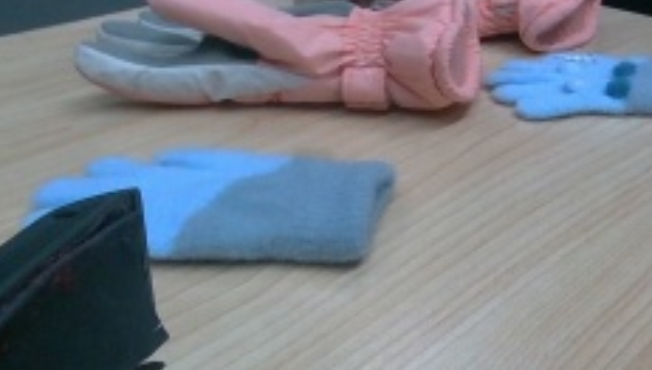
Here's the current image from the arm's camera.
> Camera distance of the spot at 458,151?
10.9 inches.
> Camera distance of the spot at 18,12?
54.2 inches.
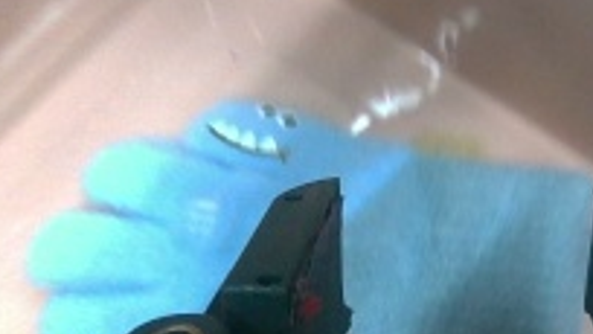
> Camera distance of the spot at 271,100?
7.8 inches.
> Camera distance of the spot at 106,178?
7.1 inches.
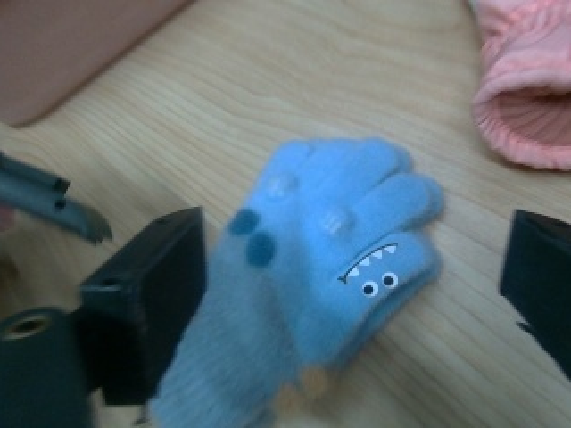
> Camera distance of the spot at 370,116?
7.7 inches.
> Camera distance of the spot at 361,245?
5.9 inches.
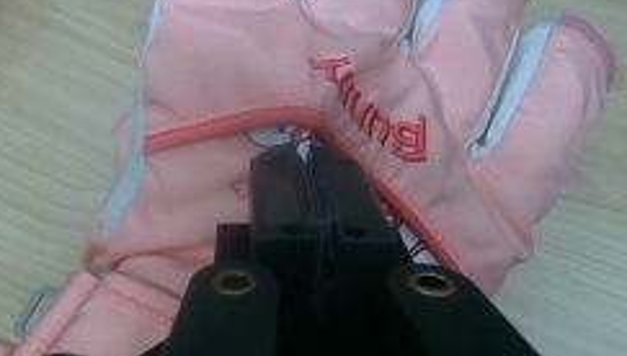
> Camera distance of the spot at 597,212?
9.8 inches.
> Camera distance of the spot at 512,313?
8.9 inches.
